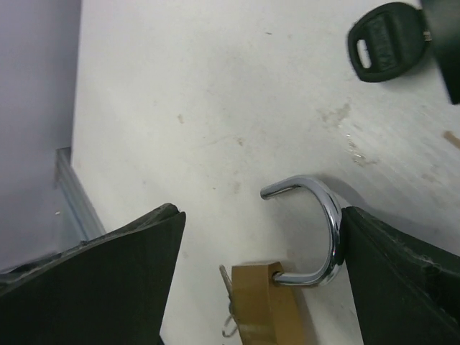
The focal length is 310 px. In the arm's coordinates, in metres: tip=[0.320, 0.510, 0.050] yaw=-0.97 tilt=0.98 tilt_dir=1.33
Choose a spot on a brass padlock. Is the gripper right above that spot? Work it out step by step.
Brass padlock: at (264, 310)
Going straight down, the gripper lands at: (305, 195)
Error right in the picture ~ -0.007 m
Error up in the picture ~ -0.063 m
Picture right, in the arm's axes = (cos(yaw), sin(yaw)) = (cos(-0.97), sin(-0.97)) = (0.565, -0.825)
Picture up, in the arm's axes = (-sin(yaw), cos(yaw)) = (0.825, 0.565)
Move = error right * picture right + error up * picture up = -0.007 * (0.565, -0.825) + (-0.063) * (0.825, 0.565) = (-0.056, -0.030) m
New position = tip + move = (0.320, 0.510) + (-0.056, -0.030) = (0.264, 0.480) m
Length of the move = sqrt((-0.056)**2 + (-0.030)**2) = 0.064 m
Lined up (within 0.02 m)? 0.064 >= 0.02, so no
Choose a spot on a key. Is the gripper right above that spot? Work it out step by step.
Key: at (392, 30)
Going straight down, the gripper lands at: (305, 195)
Error right in the picture ~ 0.051 m
Error up in the picture ~ 0.075 m
Picture right, in the arm's axes = (cos(yaw), sin(yaw)) = (cos(-0.97), sin(-0.97)) = (0.565, -0.825)
Picture up, in the arm's axes = (-sin(yaw), cos(yaw)) = (0.825, 0.565)
Move = error right * picture right + error up * picture up = 0.051 * (0.565, -0.825) + 0.075 * (0.825, 0.565) = (0.091, 0.000) m
New position = tip + move = (0.320, 0.510) + (0.091, 0.000) = (0.411, 0.510) m
Length of the move = sqrt(0.091**2 + 0.000**2) = 0.091 m
Lined up (within 0.02 m)? 0.091 >= 0.02, so no
